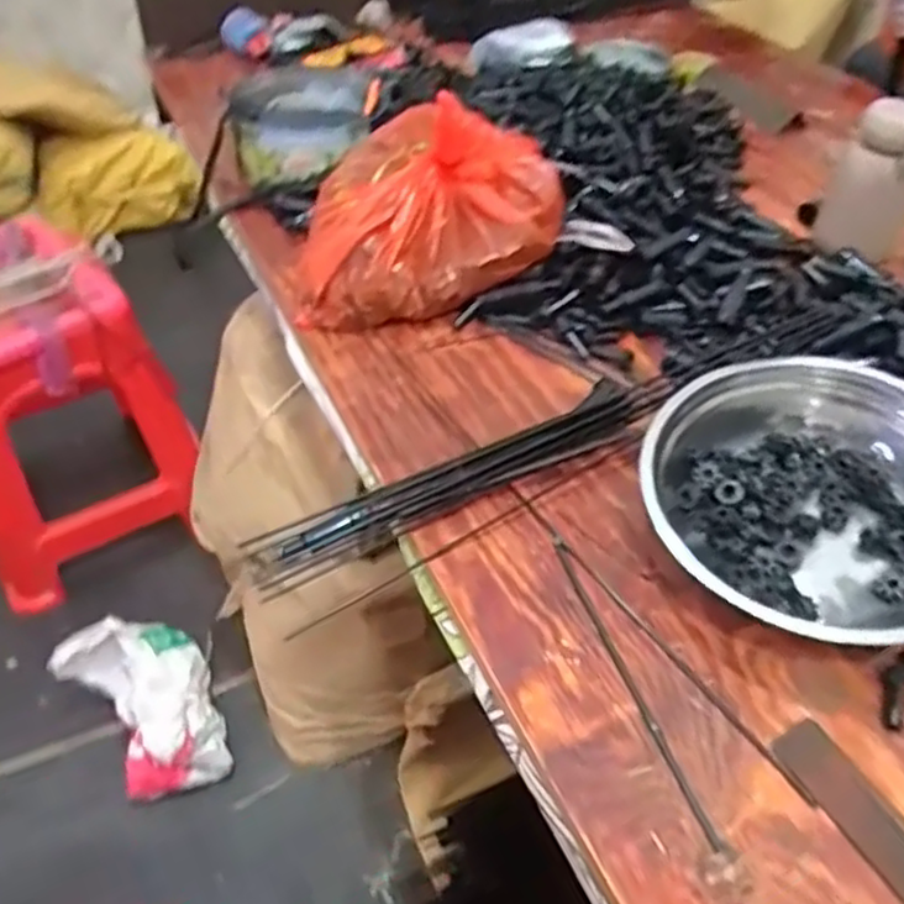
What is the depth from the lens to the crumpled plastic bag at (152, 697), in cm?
122.4
